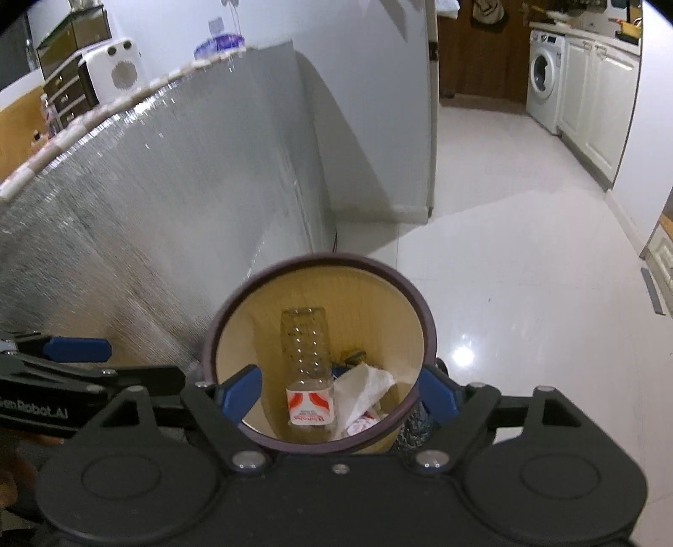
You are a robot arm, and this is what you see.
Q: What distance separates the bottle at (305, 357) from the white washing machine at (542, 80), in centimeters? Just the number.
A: 270
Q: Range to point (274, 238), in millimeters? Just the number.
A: 696
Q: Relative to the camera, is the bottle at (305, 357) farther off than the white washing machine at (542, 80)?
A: no
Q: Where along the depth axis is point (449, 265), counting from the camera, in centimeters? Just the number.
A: 104
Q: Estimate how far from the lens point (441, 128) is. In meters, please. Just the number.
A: 1.85
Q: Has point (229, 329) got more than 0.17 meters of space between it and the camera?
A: yes
